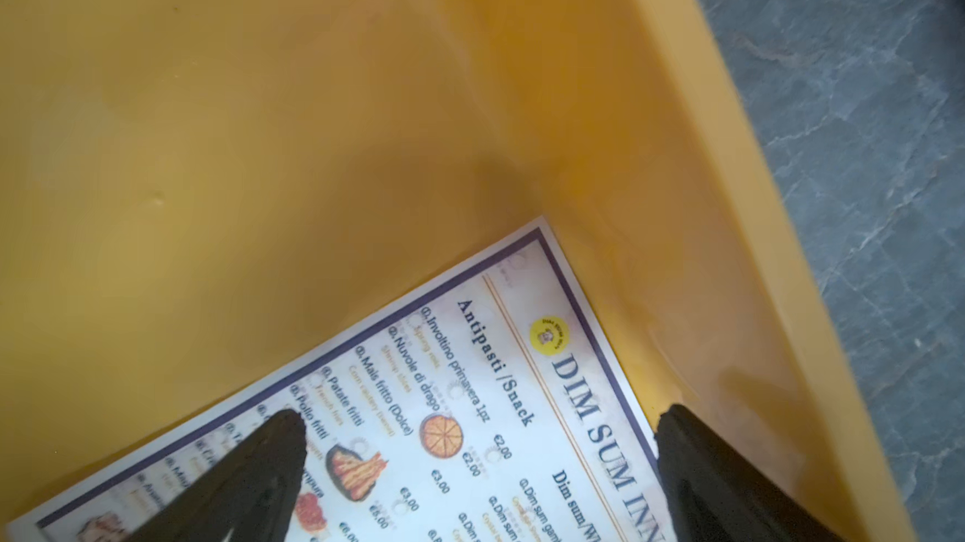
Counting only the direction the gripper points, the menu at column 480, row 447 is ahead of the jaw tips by 0.022 meters.
